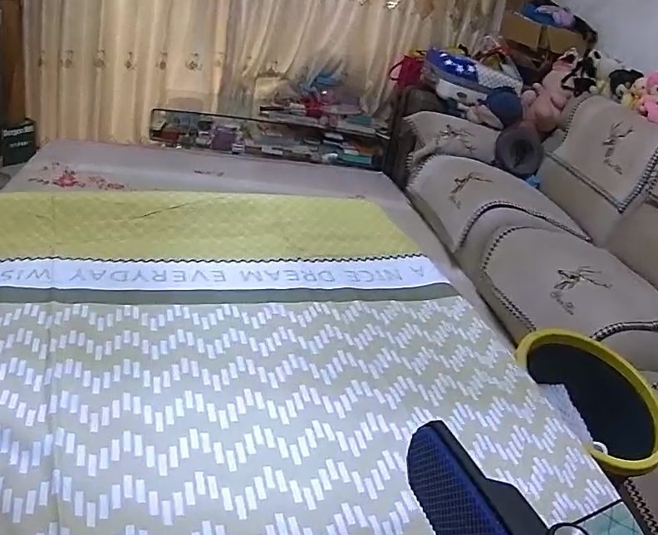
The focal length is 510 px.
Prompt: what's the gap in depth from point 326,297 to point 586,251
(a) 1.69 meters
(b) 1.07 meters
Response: b

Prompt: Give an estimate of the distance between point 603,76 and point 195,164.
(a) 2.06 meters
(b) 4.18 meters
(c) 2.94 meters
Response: a

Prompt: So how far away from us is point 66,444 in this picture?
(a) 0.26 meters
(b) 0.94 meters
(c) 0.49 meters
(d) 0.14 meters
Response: a

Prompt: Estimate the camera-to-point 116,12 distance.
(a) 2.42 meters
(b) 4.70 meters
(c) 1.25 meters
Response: a

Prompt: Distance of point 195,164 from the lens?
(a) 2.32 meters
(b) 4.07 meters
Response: a

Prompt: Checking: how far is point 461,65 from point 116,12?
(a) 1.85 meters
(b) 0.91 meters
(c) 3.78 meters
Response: a

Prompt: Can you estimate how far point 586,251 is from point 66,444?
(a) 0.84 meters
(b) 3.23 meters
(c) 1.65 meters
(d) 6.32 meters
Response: c

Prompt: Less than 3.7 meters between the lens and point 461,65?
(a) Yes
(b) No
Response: a

